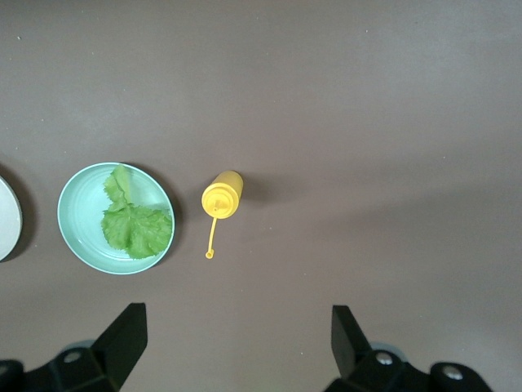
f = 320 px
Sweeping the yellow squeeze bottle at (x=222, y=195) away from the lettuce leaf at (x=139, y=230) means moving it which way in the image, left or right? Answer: Right
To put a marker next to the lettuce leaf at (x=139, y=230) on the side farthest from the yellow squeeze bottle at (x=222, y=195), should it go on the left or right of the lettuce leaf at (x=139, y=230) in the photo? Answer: Left
